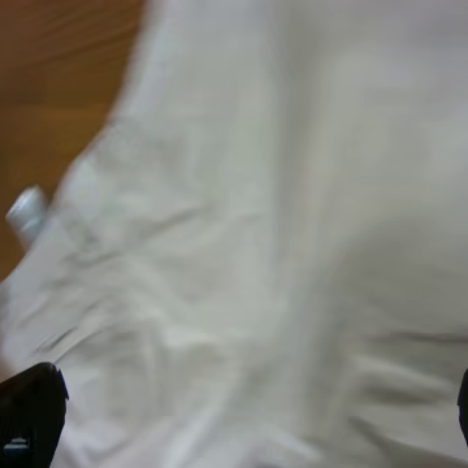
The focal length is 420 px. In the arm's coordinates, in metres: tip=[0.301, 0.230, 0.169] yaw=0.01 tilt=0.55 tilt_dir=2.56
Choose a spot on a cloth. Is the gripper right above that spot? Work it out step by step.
Cloth: at (364, 209)
Where the gripper would land: (398, 256)
Gap right in the picture ≈ -0.022 m
Gap up in the picture ≈ 0.028 m
Picture right, in the arm's axes = (cos(yaw), sin(yaw)) = (cos(0.01), sin(0.01)) = (1.000, 0.010)
Picture up, in the arm's axes = (-sin(yaw), cos(yaw)) = (-0.010, 1.000)
Move = gap right * picture right + gap up * picture up = -0.022 * (1.000, 0.010) + 0.028 * (-0.010, 1.000) = (-0.022, 0.028) m
New position = tip + move = (0.301, 0.230) + (-0.022, 0.028) = (0.279, 0.258) m
Length of the move = sqrt((-0.022)^2 + 0.028^2) = 0.036 m
Lined up (within 0.02 m)? 0.036 >= 0.02, so no
